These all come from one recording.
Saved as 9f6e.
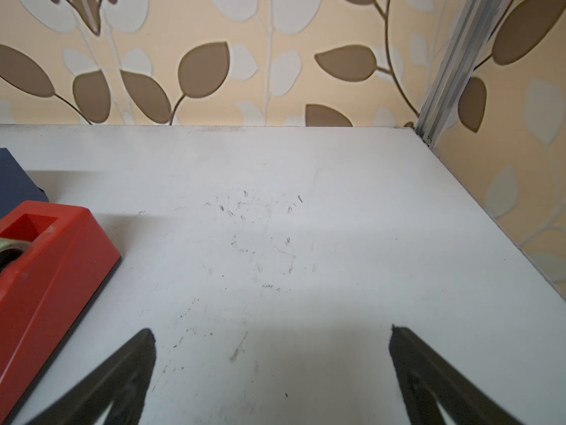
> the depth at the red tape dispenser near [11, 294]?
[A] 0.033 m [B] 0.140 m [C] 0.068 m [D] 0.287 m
[B] 0.140 m
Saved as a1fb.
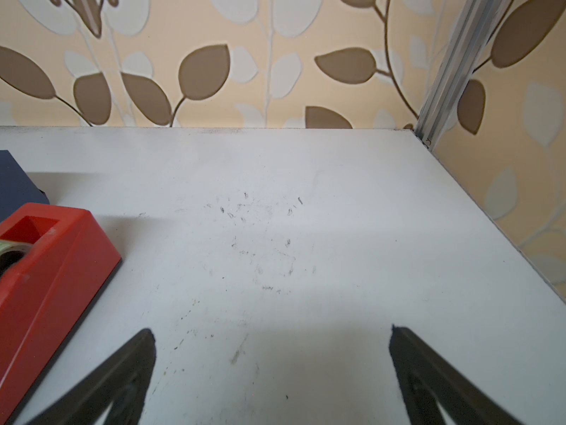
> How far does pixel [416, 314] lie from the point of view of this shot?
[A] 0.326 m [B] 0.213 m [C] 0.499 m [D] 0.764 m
[B] 0.213 m
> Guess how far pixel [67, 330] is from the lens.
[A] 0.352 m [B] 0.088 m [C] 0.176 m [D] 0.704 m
[C] 0.176 m
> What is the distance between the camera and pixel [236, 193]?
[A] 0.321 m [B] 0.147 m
[A] 0.321 m
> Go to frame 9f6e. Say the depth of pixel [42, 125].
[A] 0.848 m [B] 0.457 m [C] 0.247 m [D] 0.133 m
[B] 0.457 m
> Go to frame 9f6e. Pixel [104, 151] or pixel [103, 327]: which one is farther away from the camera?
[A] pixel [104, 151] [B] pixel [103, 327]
[A] pixel [104, 151]
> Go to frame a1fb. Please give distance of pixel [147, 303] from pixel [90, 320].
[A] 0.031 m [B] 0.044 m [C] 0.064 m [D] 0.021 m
[B] 0.044 m
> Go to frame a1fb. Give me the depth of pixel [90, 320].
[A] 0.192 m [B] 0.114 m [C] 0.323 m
[A] 0.192 m
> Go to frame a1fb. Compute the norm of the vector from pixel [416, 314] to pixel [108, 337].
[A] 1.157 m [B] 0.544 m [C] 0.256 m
[C] 0.256 m
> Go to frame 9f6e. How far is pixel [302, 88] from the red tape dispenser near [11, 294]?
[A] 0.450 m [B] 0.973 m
[A] 0.450 m
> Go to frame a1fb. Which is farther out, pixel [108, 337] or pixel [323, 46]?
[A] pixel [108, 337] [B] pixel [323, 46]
[B] pixel [323, 46]
